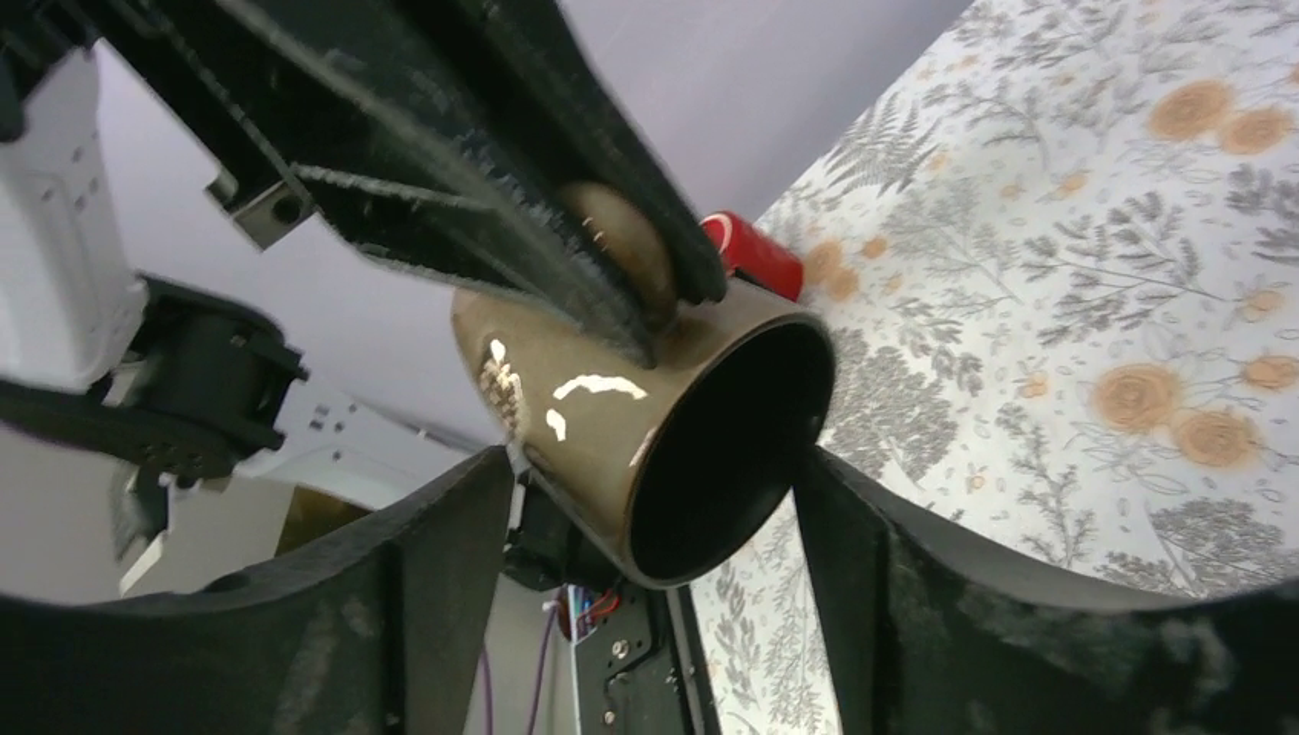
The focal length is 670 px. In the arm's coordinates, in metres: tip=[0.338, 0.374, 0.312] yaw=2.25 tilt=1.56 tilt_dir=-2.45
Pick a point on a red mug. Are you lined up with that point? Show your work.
Red mug: at (755, 256)
Spot straight below the gripper: (652, 456)
Offset right in the picture ≈ -0.118 m (as if seen from straight overhead; perspective puts the point's pixel right of the landing spot)
Offset up in the picture ≈ 0.349 m
Picture right, in the arm's axes = (cos(yaw), sin(yaw)) = (cos(2.25), sin(2.25)) = (-0.628, 0.778)
Picture up, in the arm's axes = (-sin(yaw), cos(yaw)) = (-0.778, -0.628)
Move = offset right · picture right + offset up · picture up = -0.118 · (-0.628, 0.778) + 0.349 · (-0.778, -0.628) = (-0.197, -0.311) m
Target = tip + move = (0.338, 0.374) + (-0.197, -0.311) = (0.141, 0.063) m
Distance to move = √((-0.197)² + (-0.311)²) = 0.368 m
Lined up (within 0.02 m)? 0.368 ≥ 0.02, so no
